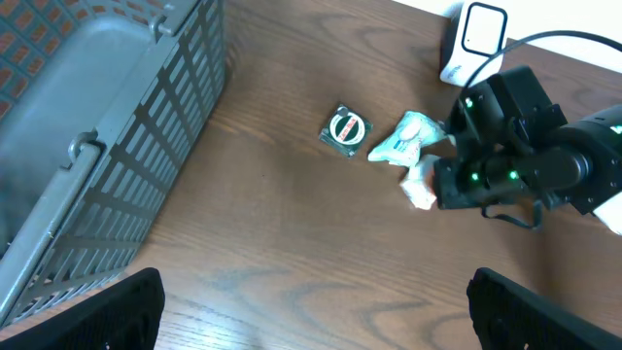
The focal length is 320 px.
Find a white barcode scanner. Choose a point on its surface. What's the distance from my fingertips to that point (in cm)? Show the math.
Where the fingertips would meet: pixel (310, 287), depth ≈ 9.5 cm
White barcode scanner: pixel (476, 35), depth ≈ 51.3 cm
Ahead = object depth − fingertip depth = 51.3 − 9.5 = 41.8 cm
Right of the fingertips ≈ 26.9 cm
Down from the fingertips ≈ -26.4 cm
Total distance = √(ahead² + right² + down²) = √(41.8² + 26.9² + (-26.4)²) = 56.3 cm
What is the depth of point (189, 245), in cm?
44.2
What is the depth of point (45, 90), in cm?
44.5
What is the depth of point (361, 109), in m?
0.534
